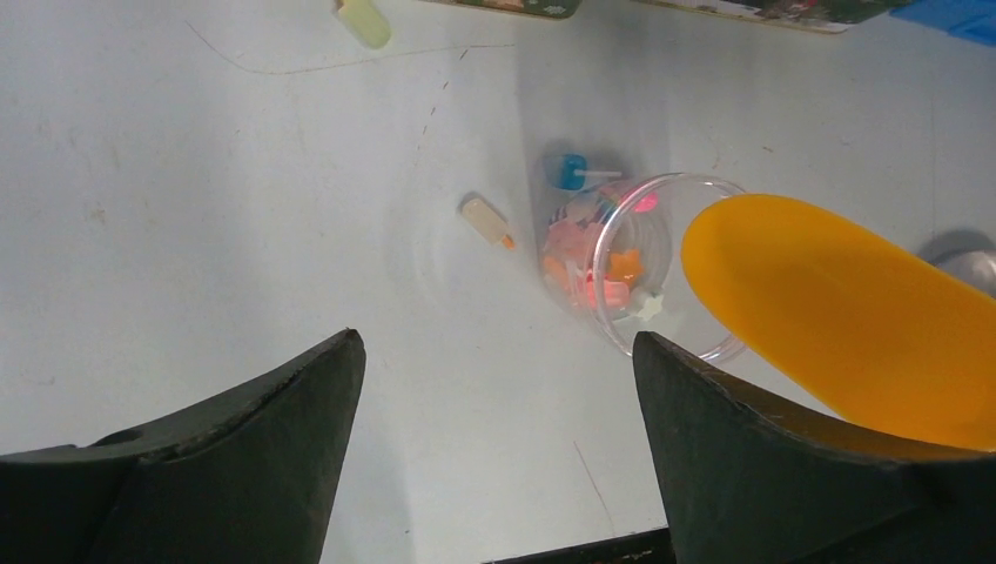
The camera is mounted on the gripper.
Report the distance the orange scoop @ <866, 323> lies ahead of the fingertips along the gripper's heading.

21 mm

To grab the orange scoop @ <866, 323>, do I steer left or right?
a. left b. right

b.

